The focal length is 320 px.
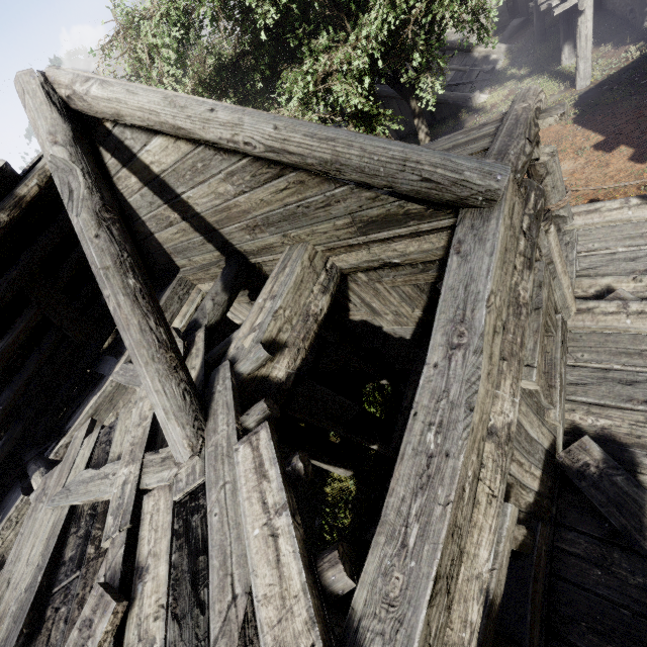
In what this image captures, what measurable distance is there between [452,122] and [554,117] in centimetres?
1531

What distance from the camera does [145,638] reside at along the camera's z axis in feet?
7.23

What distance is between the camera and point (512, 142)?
3283 millimetres

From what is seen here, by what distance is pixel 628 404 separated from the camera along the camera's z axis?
4.00 metres

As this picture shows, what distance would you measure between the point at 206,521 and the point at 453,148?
5237mm

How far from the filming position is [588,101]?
1111 cm

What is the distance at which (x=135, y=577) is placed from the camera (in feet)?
8.42

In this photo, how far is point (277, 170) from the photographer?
365cm

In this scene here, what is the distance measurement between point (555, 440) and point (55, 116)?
6.93 meters

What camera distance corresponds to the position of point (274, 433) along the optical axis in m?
2.66

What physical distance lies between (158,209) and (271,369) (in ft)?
11.8

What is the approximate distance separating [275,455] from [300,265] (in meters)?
2.66

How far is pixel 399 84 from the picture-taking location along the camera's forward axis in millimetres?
10227

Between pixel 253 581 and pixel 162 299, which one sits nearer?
pixel 253 581

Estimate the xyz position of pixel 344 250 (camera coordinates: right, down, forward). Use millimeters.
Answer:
(288, -1020, 4500)

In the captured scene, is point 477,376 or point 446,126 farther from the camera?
point 446,126

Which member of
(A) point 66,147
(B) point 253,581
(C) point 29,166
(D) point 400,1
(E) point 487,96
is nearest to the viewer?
(B) point 253,581

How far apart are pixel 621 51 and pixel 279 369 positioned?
688 inches

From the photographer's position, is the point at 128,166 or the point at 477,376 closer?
the point at 477,376

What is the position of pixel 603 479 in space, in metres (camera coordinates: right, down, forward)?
(3.15, 1.76, 3.65)

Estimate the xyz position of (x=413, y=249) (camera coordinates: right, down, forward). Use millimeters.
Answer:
(1102, -905, 3939)

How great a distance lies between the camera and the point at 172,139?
390cm

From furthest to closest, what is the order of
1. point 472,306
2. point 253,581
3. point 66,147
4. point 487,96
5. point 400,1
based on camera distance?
point 487,96 > point 400,1 > point 66,147 > point 472,306 > point 253,581
